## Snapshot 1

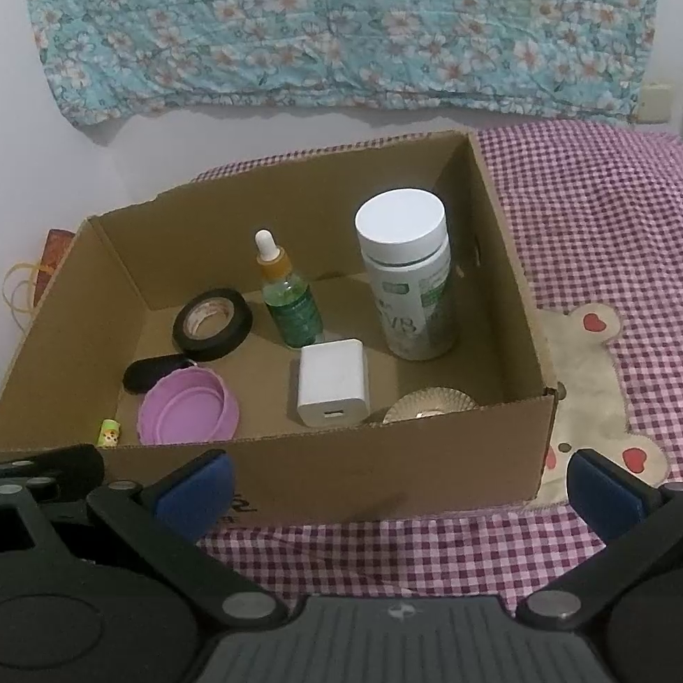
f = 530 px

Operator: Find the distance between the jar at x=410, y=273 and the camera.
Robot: Estimated at 28.4 centimeters.
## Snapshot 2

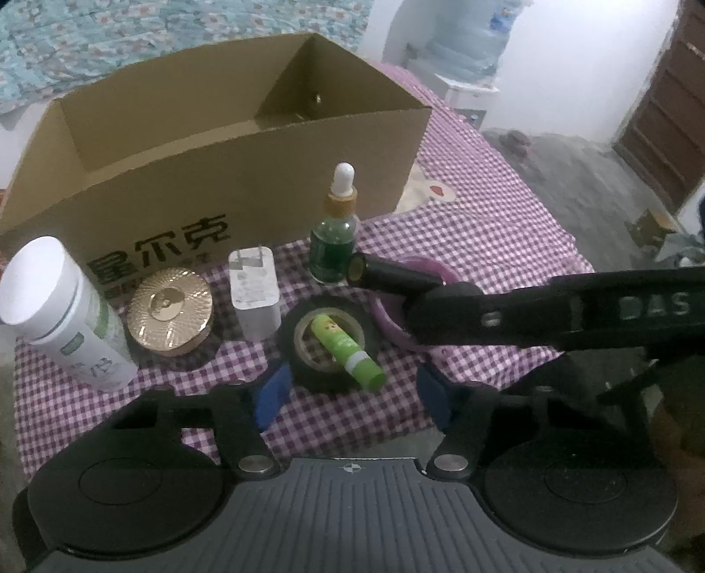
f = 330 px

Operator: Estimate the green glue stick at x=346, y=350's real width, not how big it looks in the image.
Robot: It measures about 1.7 centimeters.
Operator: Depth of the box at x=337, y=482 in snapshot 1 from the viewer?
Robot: It's roughly 23.8 centimeters from the lens.
